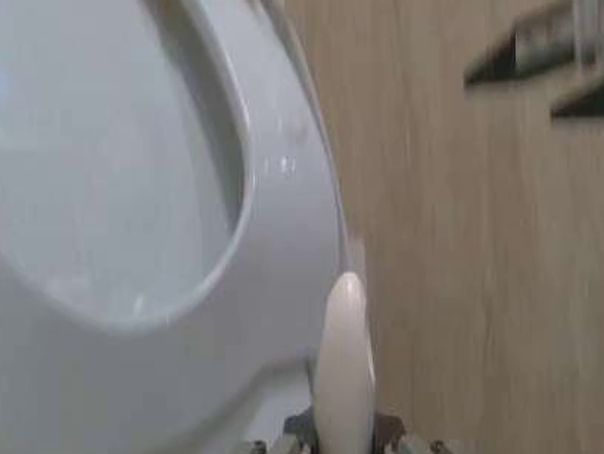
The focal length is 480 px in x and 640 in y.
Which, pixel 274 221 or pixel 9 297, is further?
pixel 274 221

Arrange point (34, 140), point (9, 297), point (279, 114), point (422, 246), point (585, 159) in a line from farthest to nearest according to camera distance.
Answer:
point (422, 246)
point (585, 159)
point (279, 114)
point (34, 140)
point (9, 297)

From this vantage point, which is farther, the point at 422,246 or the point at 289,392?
the point at 422,246

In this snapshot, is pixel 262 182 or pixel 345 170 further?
pixel 345 170

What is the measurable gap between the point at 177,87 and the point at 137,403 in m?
0.221

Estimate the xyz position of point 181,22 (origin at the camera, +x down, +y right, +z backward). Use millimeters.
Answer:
(-134, -106, -434)

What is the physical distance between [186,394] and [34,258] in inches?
4.80

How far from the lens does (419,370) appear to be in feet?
2.195

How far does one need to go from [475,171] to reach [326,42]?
363mm

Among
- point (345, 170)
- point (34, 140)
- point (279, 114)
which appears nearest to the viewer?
point (34, 140)

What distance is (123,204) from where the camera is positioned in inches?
14.87

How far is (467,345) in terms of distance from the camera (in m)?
0.616

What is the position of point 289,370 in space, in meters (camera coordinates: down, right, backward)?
(0.087, -0.011, -0.380)

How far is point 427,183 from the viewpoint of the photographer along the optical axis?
2.255ft

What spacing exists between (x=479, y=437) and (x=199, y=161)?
1.425 ft

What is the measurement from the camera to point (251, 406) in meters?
0.361

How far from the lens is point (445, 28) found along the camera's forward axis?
685 millimetres

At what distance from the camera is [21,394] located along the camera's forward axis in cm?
26.3

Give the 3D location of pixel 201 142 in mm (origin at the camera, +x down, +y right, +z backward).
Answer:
(-55, -90, -429)

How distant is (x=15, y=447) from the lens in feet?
0.868

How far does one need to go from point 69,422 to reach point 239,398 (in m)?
0.117

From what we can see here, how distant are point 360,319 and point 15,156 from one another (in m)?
0.277

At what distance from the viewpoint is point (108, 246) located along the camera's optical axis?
36.0 centimetres
